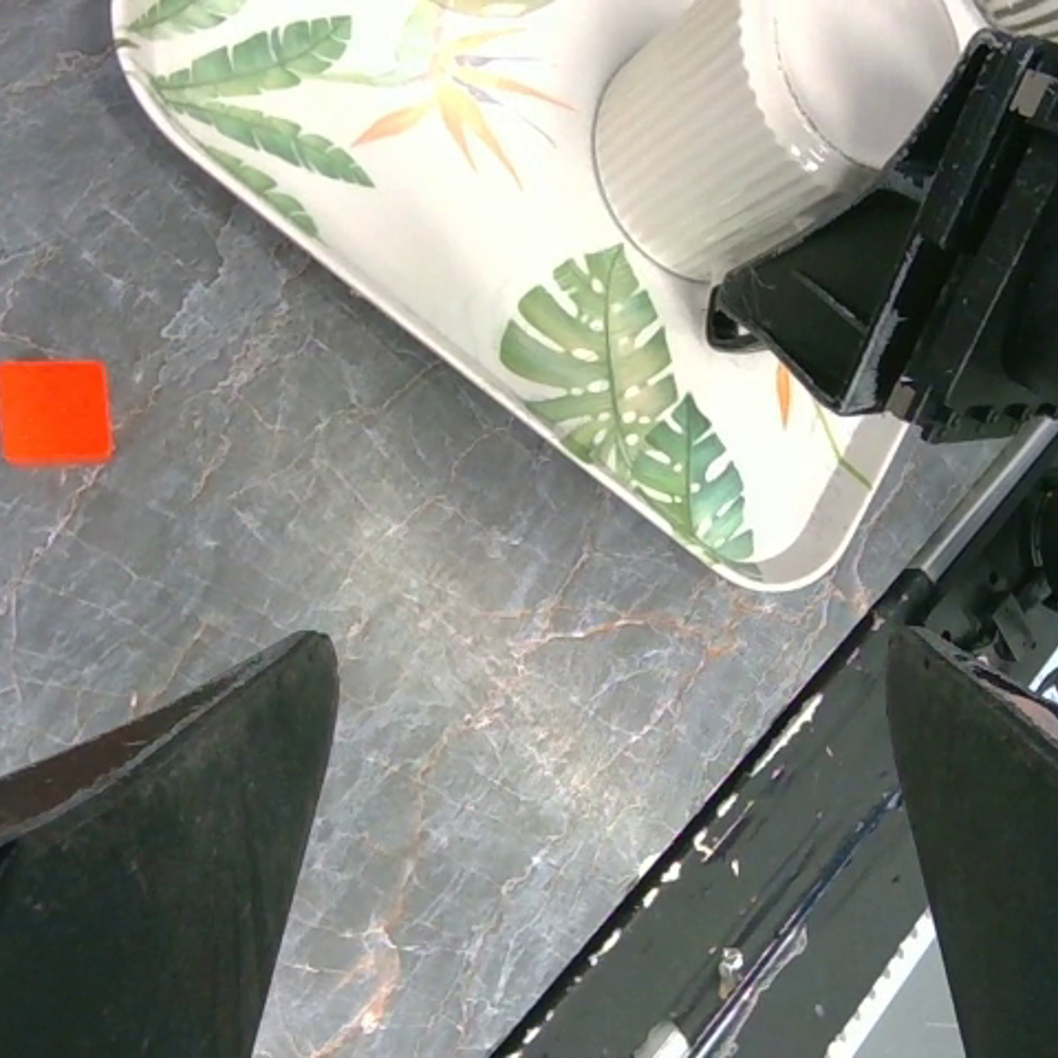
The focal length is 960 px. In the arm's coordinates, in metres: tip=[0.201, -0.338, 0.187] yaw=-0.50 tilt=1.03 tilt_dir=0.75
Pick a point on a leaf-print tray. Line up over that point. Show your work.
Leaf-print tray: at (386, 115)
Going straight down, the gripper lands at: (353, 626)
Gap right in the picture ≈ 0.006 m
Gap up in the picture ≈ 0.165 m
Picture right, in the arm's axes = (cos(yaw), sin(yaw)) = (cos(-0.50), sin(-0.50)) = (0.878, -0.479)
Picture up, in the arm's axes = (-sin(yaw), cos(yaw)) = (0.479, 0.878)
Move = gap right × picture right + gap up × picture up = 0.006 × (0.878, -0.479) + 0.165 × (0.479, 0.878) = (0.084, 0.142) m
New position = tip + move = (0.201, -0.338) + (0.084, 0.142) = (0.285, -0.196) m
Length of the move = √(0.084² + 0.142²) = 0.165 m
Already lined up (within 0.02 m)? 0.165 ≥ 0.02, so no
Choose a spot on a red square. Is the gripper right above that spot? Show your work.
Red square: at (56, 391)
Going straight down, the gripper lands at: (353, 626)
Gap right in the picture ≈ -0.083 m
Gap up in the picture ≈ 0.062 m
Picture right, in the arm's axes = (cos(yaw), sin(yaw)) = (cos(-0.50), sin(-0.50)) = (0.878, -0.479)
Picture up, in the arm's axes = (-sin(yaw), cos(yaw)) = (0.479, 0.878)
Move = gap right × picture right + gap up × picture up = -0.083 × (0.878, -0.479) + 0.062 × (0.479, 0.878) = (-0.043, 0.094) m
New position = tip + move = (0.201, -0.338) + (-0.043, 0.094) = (0.158, -0.244) m
Length of the move = √((-0.043)² + 0.094²) = 0.103 m
Lined up (within 0.02 m)? 0.103 ≥ 0.02, so no
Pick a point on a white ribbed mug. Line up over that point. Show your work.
White ribbed mug: at (770, 100)
Going straight down, the gripper lands at: (353, 626)
Gap right in the picture ≈ 0.092 m
Gap up in the picture ≈ 0.148 m
Picture right, in the arm's axes = (cos(yaw), sin(yaw)) = (cos(-0.50), sin(-0.50)) = (0.878, -0.479)
Picture up, in the arm's axes = (-sin(yaw), cos(yaw)) = (0.479, 0.878)
Move = gap right × picture right + gap up × picture up = 0.092 × (0.878, -0.479) + 0.148 × (0.479, 0.878) = (0.152, 0.086) m
New position = tip + move = (0.201, -0.338) + (0.152, 0.086) = (0.353, -0.252) m
Length of the move = √(0.152² + 0.086²) = 0.175 m
Already lined up (within 0.02 m)? 0.175 ≥ 0.02, so no
